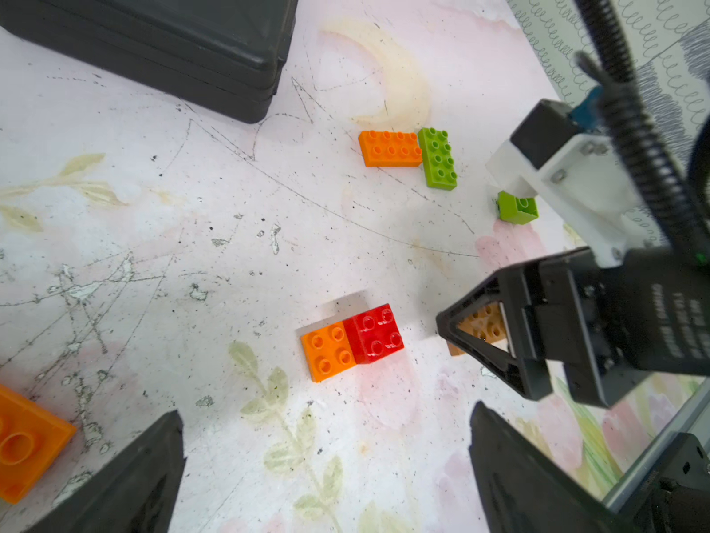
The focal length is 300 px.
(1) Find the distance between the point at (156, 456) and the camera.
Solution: 7.7cm
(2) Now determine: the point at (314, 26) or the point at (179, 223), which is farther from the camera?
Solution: the point at (314, 26)
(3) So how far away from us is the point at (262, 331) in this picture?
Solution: 20.7cm
